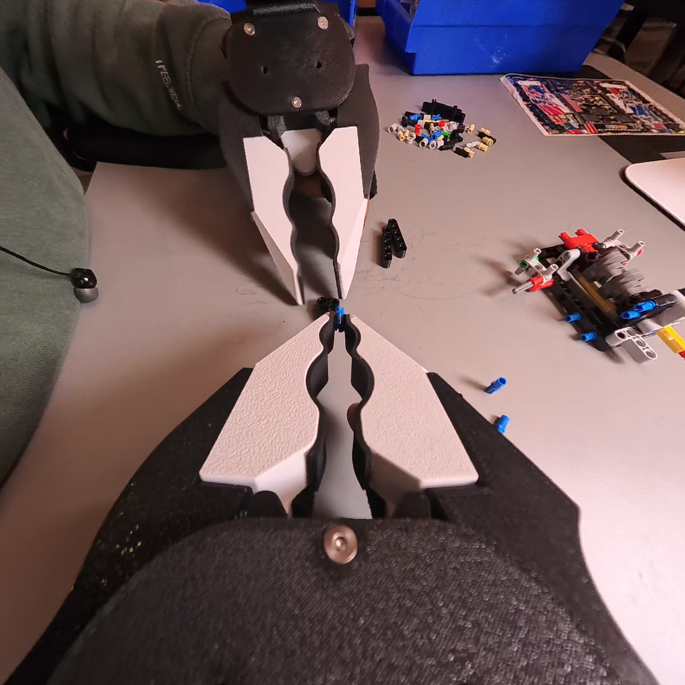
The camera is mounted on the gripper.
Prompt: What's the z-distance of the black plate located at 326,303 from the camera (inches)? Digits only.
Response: 8.0

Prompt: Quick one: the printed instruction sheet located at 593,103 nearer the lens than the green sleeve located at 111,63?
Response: nope

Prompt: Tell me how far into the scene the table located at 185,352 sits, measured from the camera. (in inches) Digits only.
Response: 7.2

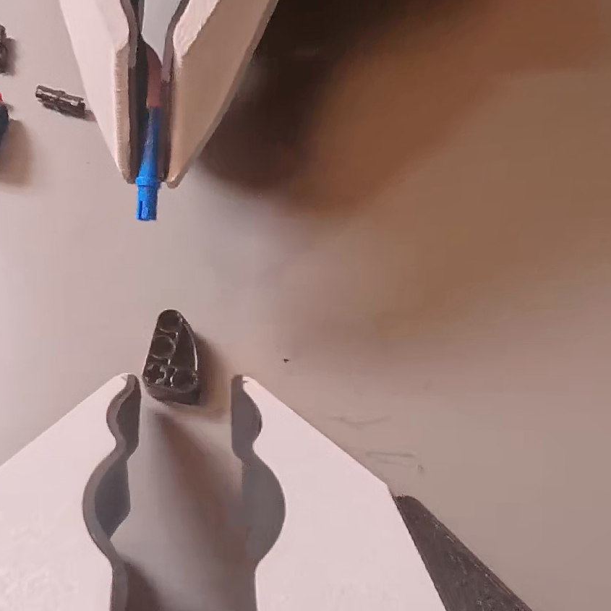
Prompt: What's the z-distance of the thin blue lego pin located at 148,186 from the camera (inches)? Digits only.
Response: 5.4

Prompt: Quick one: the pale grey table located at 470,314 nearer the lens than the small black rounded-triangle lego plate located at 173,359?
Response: nope

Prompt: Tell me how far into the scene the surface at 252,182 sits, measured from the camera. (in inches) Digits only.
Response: 7.6

